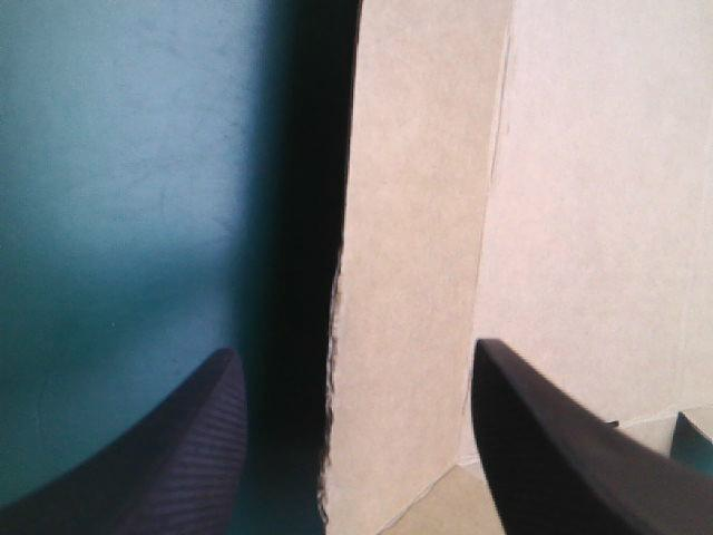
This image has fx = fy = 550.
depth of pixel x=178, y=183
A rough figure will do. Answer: 7 in
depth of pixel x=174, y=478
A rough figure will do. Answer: 3 in
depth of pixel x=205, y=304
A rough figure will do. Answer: 7 in
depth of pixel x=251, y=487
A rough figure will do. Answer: 8 in
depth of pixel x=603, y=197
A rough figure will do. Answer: 11 in
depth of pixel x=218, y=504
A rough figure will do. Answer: 4 in
